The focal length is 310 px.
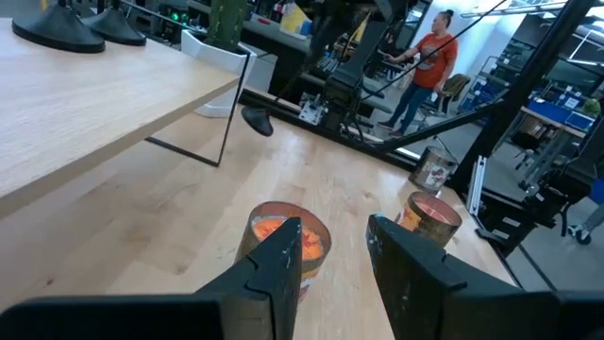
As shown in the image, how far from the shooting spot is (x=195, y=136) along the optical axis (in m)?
0.536

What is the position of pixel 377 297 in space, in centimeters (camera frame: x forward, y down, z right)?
(36.0, 14.7, 8.7)

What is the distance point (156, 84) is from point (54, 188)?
0.530ft

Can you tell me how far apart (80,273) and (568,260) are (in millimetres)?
3933

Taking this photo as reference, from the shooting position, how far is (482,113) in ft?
2.370

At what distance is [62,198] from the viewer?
316mm

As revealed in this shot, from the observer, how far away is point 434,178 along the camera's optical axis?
69.9 cm

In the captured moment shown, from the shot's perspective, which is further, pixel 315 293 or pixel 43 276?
pixel 315 293

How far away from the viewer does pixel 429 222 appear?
0.392m

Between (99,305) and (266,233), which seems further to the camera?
(266,233)

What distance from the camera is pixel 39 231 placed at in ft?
0.904

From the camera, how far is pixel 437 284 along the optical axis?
0.061 metres

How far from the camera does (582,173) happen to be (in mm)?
745

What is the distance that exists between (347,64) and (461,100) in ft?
13.883

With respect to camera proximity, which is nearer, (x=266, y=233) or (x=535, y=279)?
(x=266, y=233)

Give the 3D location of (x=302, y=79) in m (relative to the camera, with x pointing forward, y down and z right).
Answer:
(1.090, -0.334, -0.007)

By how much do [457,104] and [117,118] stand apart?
15.853ft

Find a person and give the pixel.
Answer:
(429, 61)
